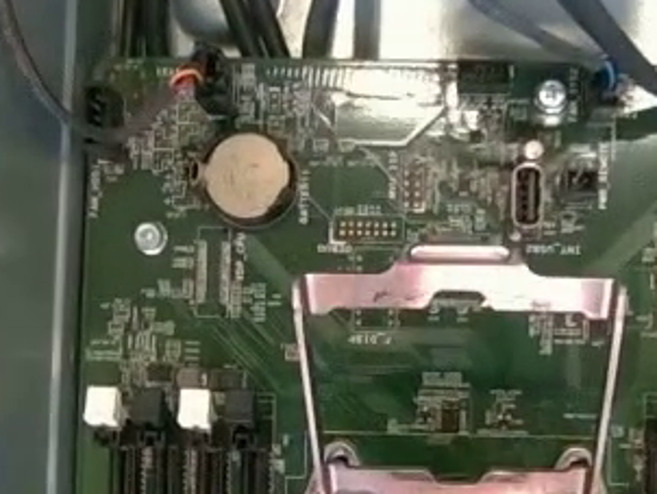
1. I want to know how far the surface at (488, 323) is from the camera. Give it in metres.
The surface at (488, 323) sits about 0.200 metres away.
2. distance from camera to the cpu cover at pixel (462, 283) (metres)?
About 0.201 metres from the camera.
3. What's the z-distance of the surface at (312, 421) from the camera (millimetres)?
I'd estimate 195 millimetres.
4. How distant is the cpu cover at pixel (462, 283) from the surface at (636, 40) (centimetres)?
About 7.9 centimetres, straight-line.
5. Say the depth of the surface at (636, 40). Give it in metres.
It's roughly 0.218 metres from the lens.
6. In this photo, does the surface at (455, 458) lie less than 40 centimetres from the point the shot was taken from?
yes
